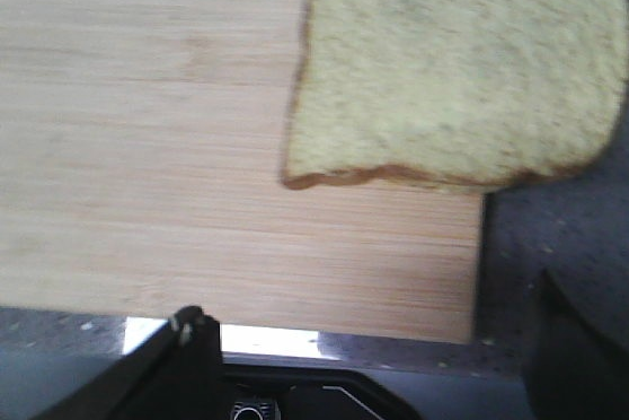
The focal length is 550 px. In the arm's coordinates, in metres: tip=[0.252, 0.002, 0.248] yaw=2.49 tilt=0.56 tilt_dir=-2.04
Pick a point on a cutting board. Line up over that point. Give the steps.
Cutting board: pixel (151, 45)
Spot straight below the gripper: (403, 319)
Gap right in the picture ≈ -0.119 m
Gap up in the picture ≈ 0.134 m
Picture right, in the arm's axes = (cos(yaw), sin(yaw)) = (cos(2.49), sin(2.49)) = (-0.795, 0.606)
Picture up, in the arm's axes = (-sin(yaw), cos(yaw)) = (-0.606, -0.795)
Move = gap right · picture right + gap up · picture up = -0.119 · (-0.795, 0.606) + 0.134 · (-0.606, -0.795) = (0.013, -0.179) m
Goal = tip + move = (0.252, 0.002) + (0.013, -0.179) = (0.265, -0.177) m
Length of the move = √(0.013² + (-0.179)²) = 0.179 m
Lined up before the move (within 0.02 m)? 0.179 ≥ 0.02, so no
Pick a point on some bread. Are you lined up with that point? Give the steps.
Bread: pixel (467, 62)
Spot straight below the gripper: (403, 319)
Gap right in the picture ≈ 0.032 m
Gap up in the picture ≈ 0.108 m
Picture right, in the arm's axes = (cos(yaw), sin(yaw)) = (cos(2.49), sin(2.49)) = (-0.795, 0.606)
Picture up, in the arm's axes = (-sin(yaw), cos(yaw)) = (-0.606, -0.795)
Move = gap right · picture right + gap up · picture up = 0.032 · (-0.795, 0.606) + 0.108 · (-0.606, -0.795) = (-0.091, -0.066) m
Goal = tip + move = (0.252, 0.002) + (-0.091, -0.066) = (0.161, -0.064) m
Length of the move = √((-0.091)² + (-0.066)²) = 0.112 m
Lined up (within 0.02 m)? 0.112 ≥ 0.02, so no
